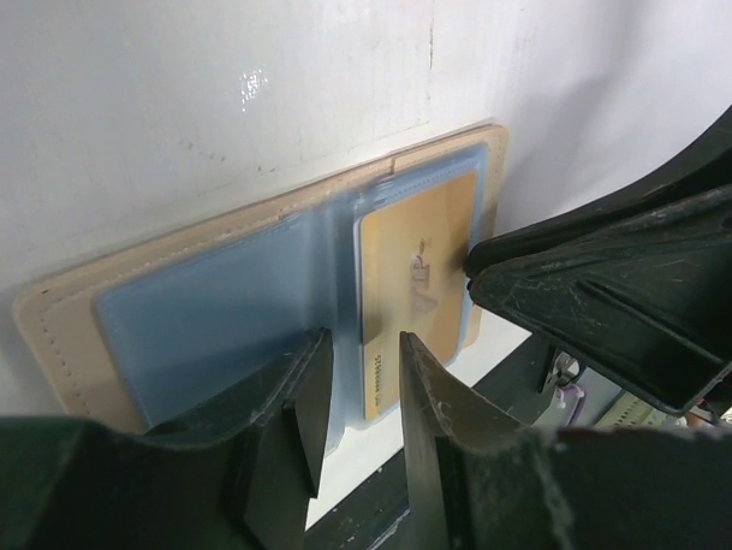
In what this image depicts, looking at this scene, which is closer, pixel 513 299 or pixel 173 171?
pixel 173 171

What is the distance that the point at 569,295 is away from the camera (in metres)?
0.15

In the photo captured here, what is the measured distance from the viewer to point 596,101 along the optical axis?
229 millimetres

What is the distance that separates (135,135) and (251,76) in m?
0.03

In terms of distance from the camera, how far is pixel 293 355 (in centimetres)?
11.4

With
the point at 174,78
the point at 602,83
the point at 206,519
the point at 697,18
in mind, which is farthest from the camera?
the point at 697,18

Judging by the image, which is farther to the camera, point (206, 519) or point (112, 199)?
point (112, 199)

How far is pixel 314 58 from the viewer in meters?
0.11

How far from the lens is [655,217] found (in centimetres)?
14.6

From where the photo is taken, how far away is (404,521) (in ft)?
0.96

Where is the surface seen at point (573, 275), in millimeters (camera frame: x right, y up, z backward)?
(68, 0, -152)

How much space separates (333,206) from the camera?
13.1 centimetres

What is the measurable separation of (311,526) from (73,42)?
20.6 cm

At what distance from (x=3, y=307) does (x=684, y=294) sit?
18.0cm

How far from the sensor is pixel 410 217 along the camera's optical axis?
151 mm

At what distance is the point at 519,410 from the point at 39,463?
0.38 metres

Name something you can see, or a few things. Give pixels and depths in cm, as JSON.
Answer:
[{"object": "gold-orange card", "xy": [417, 294], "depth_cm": 17.0}]

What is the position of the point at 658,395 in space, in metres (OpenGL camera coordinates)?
(0.100, -0.041, -0.156)
